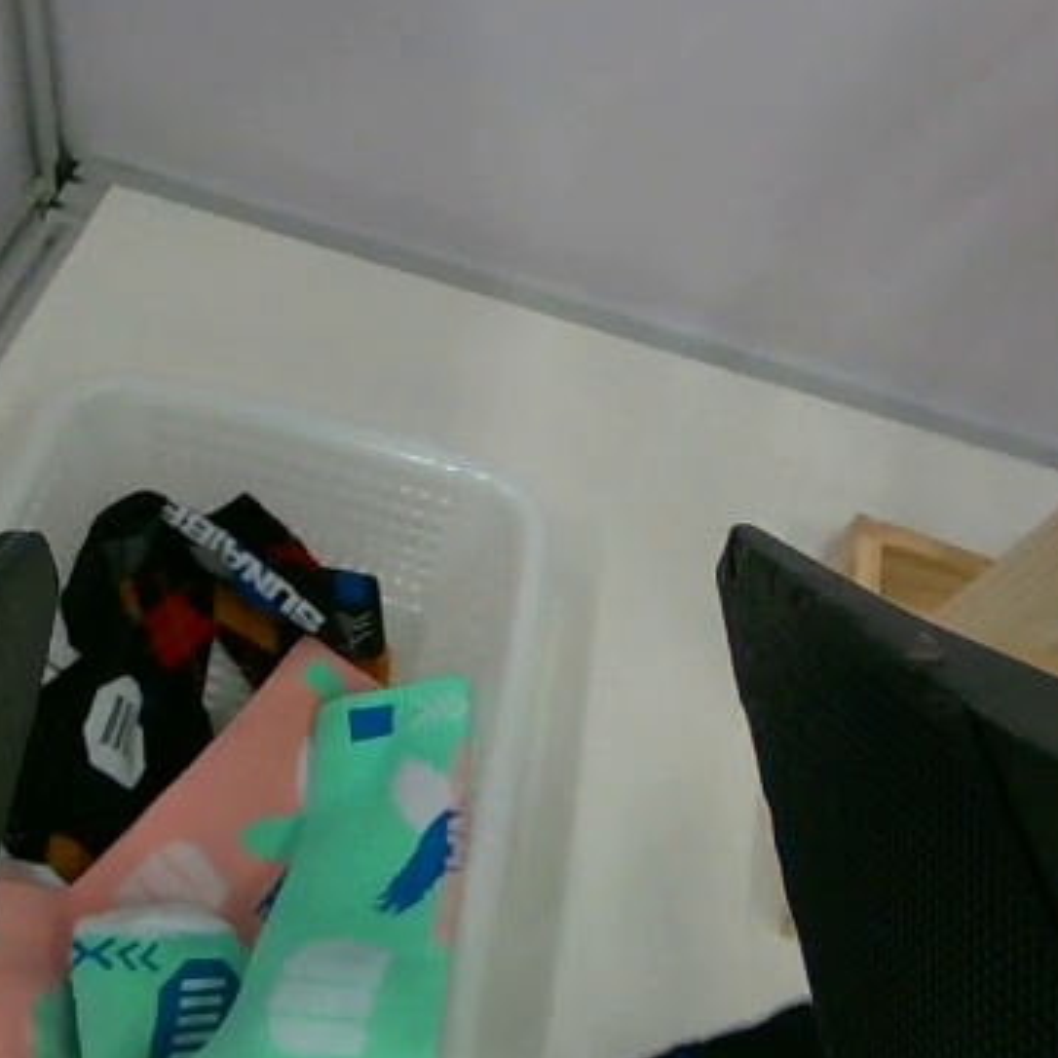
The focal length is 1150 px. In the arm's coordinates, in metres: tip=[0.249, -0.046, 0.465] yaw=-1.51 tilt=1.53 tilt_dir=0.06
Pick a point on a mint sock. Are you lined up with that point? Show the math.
Mint sock: pixel (337, 1021)
Where the gripper would land if it went straight down: (246, 1027)
Error right in the image: about 0.032 m
Error up in the image: about 0.000 m
Image right, in the arm's axes = (cos(yaw), sin(yaw)) = (cos(-1.51), sin(-1.51)) = (0.061, -0.998)
Image up, in the arm's axes = (-sin(yaw), cos(yaw)) = (0.998, 0.061)
Move = error right * image right + error up * image up = 0.032 * (0.061, -0.998) + 0.000 * (0.998, 0.061) = (0.002, -0.032) m
Goal = tip + move = (0.249, -0.046) + (0.002, -0.032) = (0.251, -0.078) m
Distance to move = sqrt(0.002^2 + (-0.032)^2) = 0.032 m
Lined up (within 0.02 m)? 0.032 >= 0.02, so no
